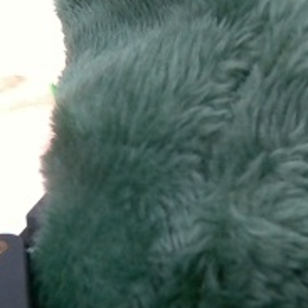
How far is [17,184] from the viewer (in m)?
0.151

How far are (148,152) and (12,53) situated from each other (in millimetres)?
146

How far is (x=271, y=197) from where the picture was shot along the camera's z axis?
0.178 feet

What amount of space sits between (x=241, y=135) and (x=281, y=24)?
0.067ft

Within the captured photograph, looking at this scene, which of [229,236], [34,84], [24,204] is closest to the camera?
[229,236]

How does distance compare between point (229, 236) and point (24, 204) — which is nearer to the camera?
point (229, 236)

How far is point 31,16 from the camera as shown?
193mm

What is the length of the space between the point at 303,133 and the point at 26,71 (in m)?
0.150

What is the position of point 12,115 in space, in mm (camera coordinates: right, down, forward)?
(-60, -17, 167)

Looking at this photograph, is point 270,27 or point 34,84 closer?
point 270,27

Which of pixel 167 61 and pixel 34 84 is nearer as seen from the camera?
pixel 167 61

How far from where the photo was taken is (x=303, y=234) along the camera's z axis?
0.167ft

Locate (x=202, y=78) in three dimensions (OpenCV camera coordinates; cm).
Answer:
(0.8, -1.3, 6.1)

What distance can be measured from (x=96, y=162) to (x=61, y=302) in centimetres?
2.5

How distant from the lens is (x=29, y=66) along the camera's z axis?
17.8 cm

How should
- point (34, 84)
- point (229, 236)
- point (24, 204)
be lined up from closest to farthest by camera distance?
point (229, 236) → point (24, 204) → point (34, 84)

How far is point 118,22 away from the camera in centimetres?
7.4

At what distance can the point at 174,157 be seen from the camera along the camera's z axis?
0.061 m

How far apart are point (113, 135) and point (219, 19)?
27 mm

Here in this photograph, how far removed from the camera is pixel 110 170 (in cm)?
6.6

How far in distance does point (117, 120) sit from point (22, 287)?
0.035 meters

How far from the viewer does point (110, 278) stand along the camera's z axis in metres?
0.062

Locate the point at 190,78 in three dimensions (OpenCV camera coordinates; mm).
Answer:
(6, -13, 62)
